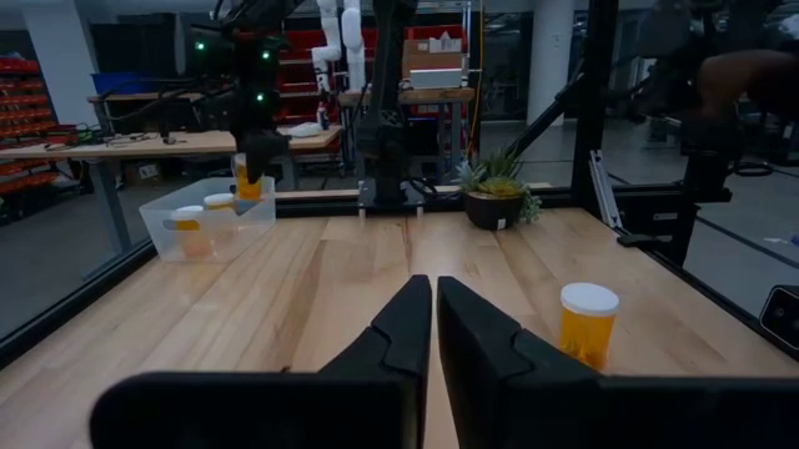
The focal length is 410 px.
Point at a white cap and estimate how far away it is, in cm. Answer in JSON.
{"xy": [589, 299], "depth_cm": 33.7}
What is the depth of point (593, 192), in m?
0.725
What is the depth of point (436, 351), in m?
0.384
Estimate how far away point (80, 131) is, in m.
2.422
